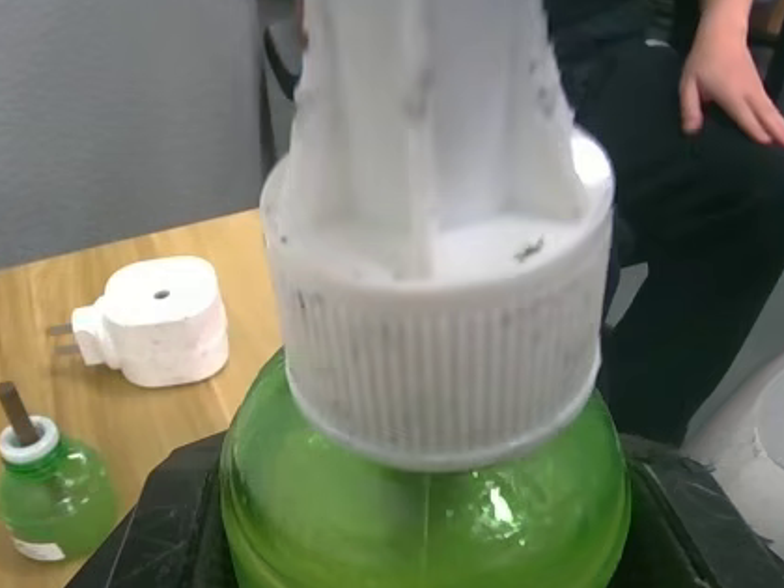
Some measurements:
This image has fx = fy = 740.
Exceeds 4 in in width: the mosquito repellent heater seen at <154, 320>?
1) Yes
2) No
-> 2)
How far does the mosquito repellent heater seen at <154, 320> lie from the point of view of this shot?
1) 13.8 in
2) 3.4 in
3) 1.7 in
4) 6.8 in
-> 1)
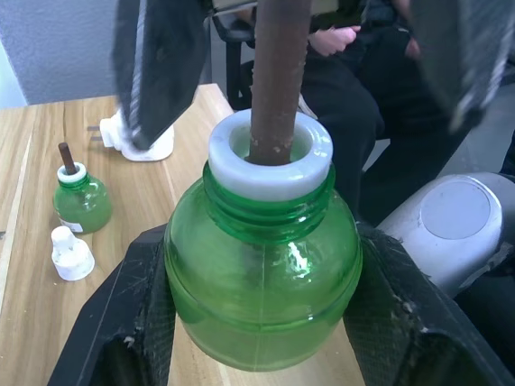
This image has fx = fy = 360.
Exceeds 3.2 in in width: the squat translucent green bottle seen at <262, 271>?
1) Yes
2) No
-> 2)
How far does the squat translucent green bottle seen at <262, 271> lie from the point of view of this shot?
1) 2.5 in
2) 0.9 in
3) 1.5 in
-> 1)
